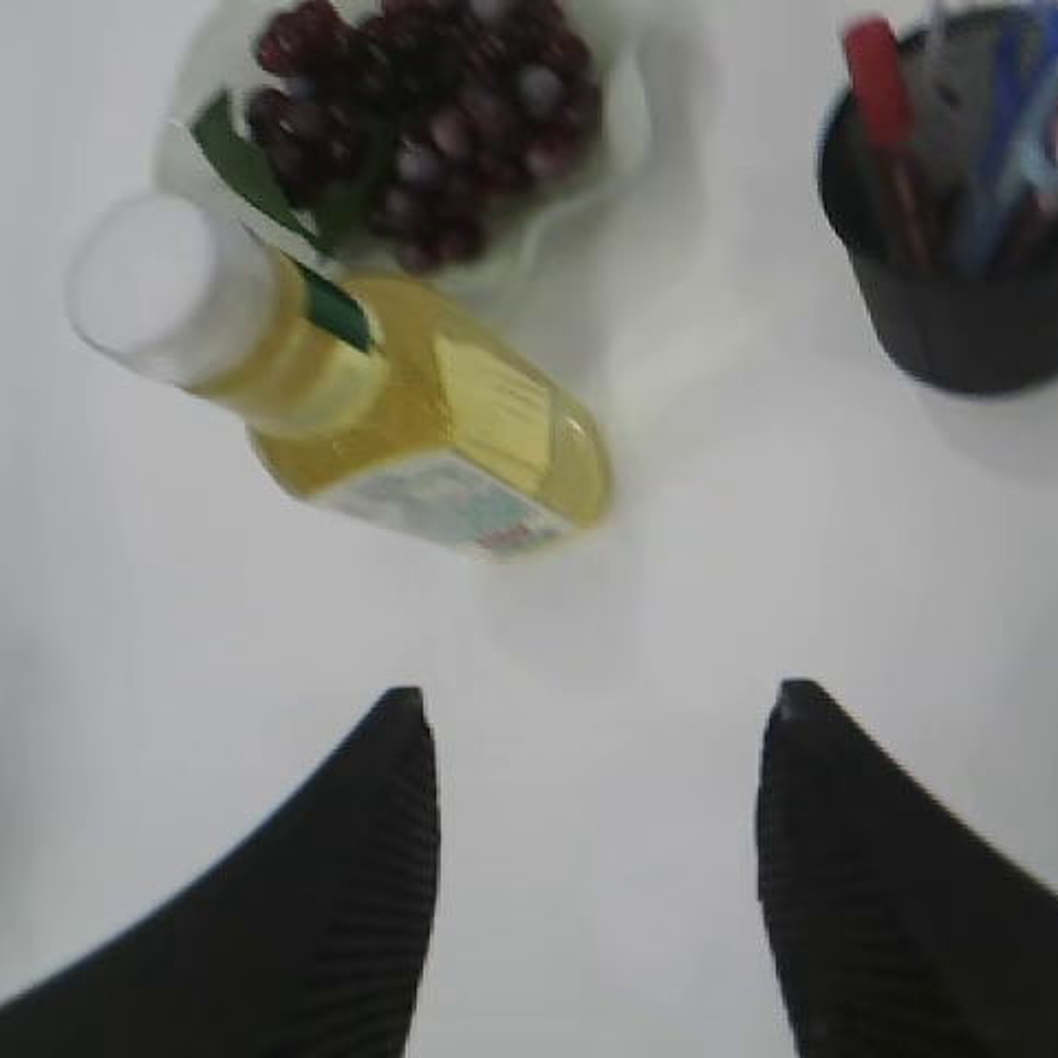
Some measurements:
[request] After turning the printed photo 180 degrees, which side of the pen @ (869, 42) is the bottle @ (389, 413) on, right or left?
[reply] right
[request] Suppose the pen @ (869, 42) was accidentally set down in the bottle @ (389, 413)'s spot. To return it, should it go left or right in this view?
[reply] right
